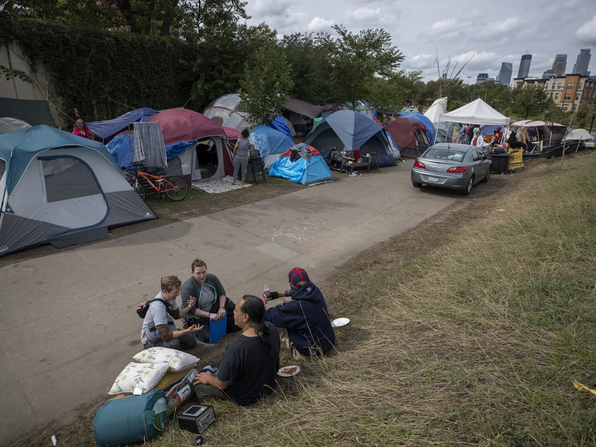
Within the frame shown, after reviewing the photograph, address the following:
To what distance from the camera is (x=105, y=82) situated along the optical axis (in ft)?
51.9

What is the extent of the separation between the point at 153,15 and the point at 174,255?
52.5 feet

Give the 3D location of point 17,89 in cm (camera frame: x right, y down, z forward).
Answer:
(-1074, -514, 1349)

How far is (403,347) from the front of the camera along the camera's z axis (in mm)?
3568

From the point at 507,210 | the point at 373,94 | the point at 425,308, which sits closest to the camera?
the point at 425,308

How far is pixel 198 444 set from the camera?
2.78 metres

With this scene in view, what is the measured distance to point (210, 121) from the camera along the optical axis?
38.4ft

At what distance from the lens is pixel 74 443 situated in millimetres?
3133

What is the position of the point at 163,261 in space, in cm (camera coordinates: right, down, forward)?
(-250, 71, 657)

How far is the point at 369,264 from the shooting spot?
6.74 metres

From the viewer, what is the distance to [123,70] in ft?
53.7

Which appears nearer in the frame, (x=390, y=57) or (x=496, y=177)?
(x=496, y=177)

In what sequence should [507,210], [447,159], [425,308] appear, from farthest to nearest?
[447,159] > [507,210] > [425,308]

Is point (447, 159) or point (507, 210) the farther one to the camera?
point (447, 159)

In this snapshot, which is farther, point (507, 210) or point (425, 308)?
point (507, 210)

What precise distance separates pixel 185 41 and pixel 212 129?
35.9 feet

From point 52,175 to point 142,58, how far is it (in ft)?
40.6

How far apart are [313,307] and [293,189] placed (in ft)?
27.8

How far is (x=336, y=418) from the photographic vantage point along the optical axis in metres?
2.60

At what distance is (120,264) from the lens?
6.38 m

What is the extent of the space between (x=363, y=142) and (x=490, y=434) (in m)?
13.5

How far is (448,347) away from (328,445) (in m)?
1.64

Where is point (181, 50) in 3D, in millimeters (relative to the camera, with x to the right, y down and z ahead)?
(-6104, -9064, 18565)
